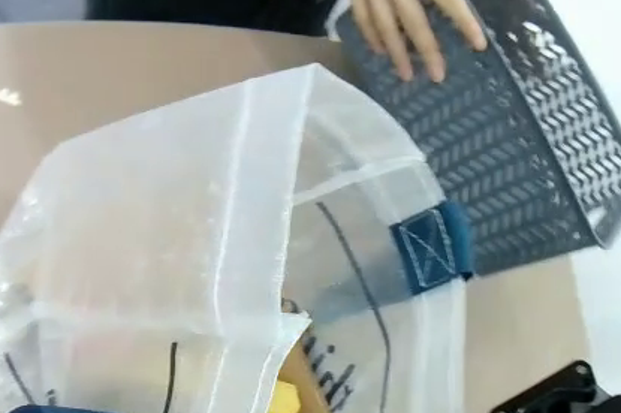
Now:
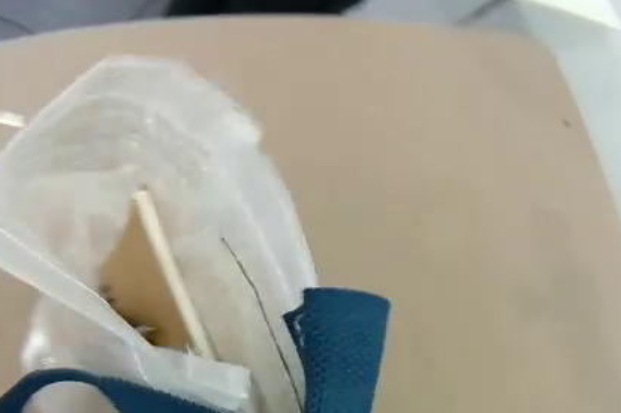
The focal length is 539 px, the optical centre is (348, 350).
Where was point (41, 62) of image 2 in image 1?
[39, 46]
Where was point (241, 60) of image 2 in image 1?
[223, 65]
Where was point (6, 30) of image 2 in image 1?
out of view
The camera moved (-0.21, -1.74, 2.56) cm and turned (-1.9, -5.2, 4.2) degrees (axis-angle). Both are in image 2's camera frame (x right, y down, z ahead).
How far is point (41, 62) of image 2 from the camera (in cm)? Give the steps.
In image 1: (39, 46)
Lens distortion: too large to triangulate
Depth by eye ≈ 29.8 cm
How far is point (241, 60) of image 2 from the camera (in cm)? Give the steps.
In image 1: (223, 65)
Lens distortion: too large to triangulate
Depth by eye ≈ 39.3 cm
